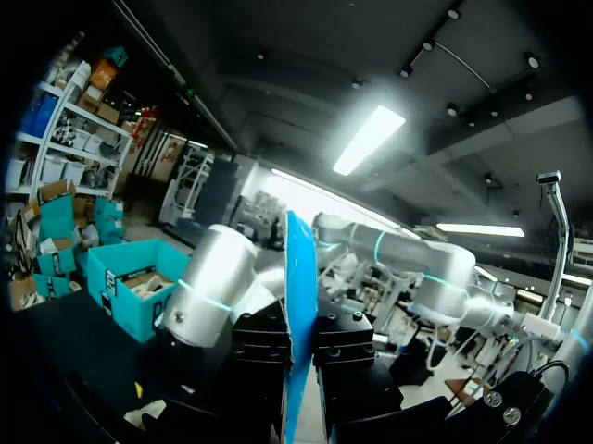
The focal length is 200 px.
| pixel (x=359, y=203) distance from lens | 480 cm. |
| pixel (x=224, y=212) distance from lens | 183 cm. |
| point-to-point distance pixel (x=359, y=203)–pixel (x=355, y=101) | 288 cm. |
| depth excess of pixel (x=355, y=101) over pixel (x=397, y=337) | 38 cm. |
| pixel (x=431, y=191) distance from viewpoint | 337 cm. |
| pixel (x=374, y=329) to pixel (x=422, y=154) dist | 246 cm. |
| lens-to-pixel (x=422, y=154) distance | 232 cm. |
